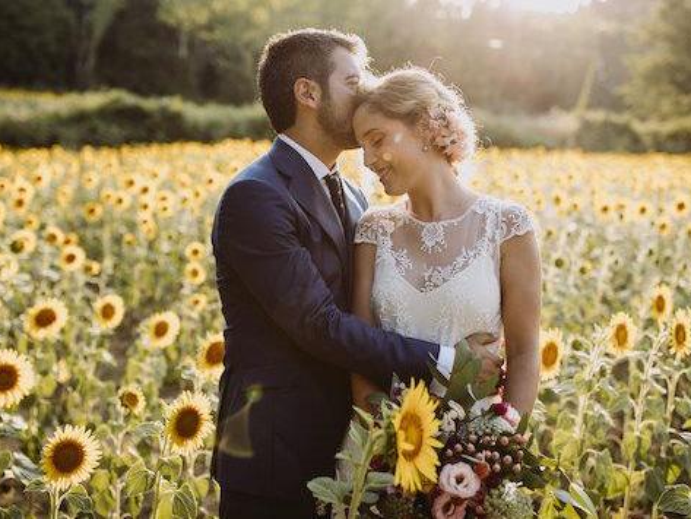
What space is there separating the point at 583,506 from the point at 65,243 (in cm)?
444

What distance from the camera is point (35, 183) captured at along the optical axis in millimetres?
7911

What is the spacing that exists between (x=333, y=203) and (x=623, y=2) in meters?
62.6

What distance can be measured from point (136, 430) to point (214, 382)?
3.58 ft

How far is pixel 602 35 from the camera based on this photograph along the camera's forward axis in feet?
161

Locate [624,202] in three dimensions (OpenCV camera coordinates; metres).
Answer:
(2.67, -0.55, 7.37)

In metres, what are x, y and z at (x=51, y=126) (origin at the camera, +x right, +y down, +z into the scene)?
(-7.23, -3.27, 19.00)

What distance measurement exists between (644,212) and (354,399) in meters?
5.62

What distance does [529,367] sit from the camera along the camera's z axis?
2264 millimetres

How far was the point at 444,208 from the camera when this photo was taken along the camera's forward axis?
2.52m

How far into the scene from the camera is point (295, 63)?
8.16 feet

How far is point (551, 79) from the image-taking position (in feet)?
158

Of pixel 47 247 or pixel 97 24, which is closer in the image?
pixel 47 247

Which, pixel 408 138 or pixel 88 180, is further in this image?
pixel 88 180

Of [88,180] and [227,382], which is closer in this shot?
[227,382]

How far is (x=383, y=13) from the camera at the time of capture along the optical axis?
42.6 metres

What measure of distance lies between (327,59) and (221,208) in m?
0.62

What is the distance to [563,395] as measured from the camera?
364 cm

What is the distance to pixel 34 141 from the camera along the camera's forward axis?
61.4 feet

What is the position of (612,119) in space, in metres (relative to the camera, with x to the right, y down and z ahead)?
(9.74, -5.11, 28.04)

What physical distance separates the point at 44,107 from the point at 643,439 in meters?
19.9

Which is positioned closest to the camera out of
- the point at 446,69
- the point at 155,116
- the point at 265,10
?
the point at 155,116

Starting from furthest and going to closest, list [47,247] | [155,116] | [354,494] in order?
[155,116]
[47,247]
[354,494]
